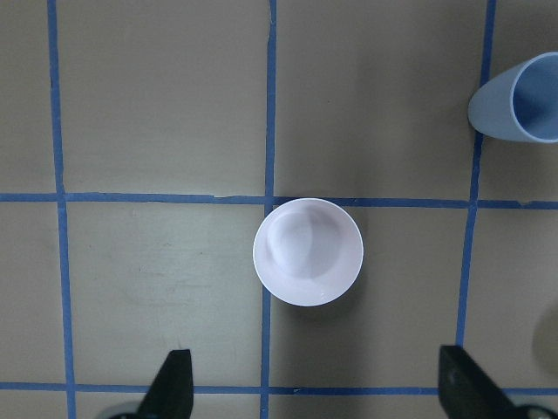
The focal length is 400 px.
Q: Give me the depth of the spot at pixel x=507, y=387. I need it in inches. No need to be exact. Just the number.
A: 20
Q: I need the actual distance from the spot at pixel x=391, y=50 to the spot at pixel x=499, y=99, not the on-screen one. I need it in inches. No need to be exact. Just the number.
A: 5
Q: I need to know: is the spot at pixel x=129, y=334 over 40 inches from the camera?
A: no
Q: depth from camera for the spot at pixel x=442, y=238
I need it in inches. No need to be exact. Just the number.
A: 19
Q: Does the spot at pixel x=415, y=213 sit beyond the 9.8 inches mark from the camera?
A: yes
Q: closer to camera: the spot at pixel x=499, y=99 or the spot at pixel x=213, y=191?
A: spot at pixel x=499, y=99
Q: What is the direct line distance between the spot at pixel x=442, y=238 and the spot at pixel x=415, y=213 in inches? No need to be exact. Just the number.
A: 2
